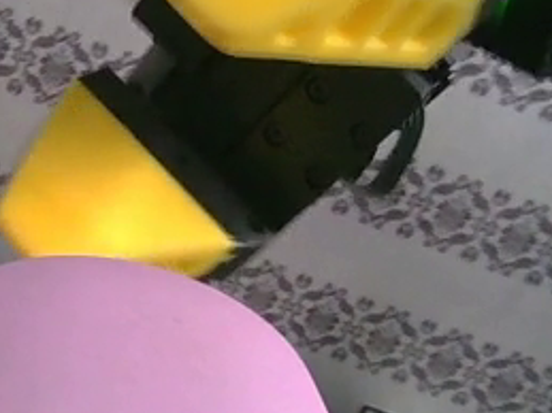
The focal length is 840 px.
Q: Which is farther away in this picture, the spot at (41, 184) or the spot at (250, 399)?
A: spot at (41, 184)
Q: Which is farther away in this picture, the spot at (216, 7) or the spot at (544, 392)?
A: spot at (544, 392)
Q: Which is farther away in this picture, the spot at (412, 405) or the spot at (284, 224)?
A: spot at (412, 405)
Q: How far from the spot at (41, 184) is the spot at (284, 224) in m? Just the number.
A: 0.072
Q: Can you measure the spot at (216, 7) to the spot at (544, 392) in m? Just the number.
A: 0.752
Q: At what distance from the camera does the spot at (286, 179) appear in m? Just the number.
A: 0.218
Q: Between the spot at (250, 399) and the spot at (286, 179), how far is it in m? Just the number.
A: 0.146
